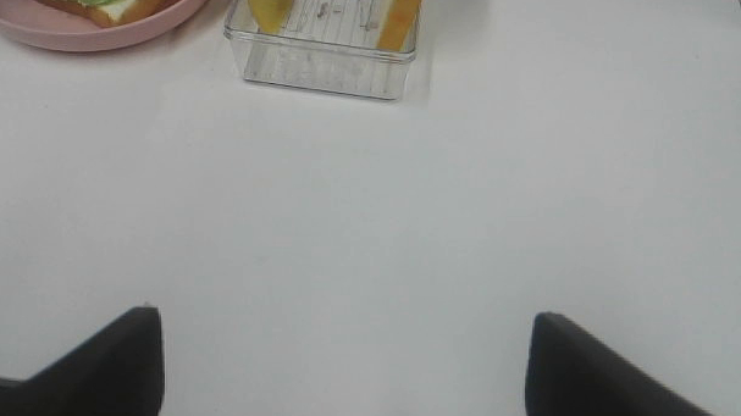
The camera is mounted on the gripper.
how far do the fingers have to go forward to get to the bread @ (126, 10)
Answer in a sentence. Along the tool axis, the bread @ (126, 10) sits beyond the tool tip by 37.5 cm.
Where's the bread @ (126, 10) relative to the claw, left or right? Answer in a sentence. To reach the bread @ (126, 10), the hand has to go left.
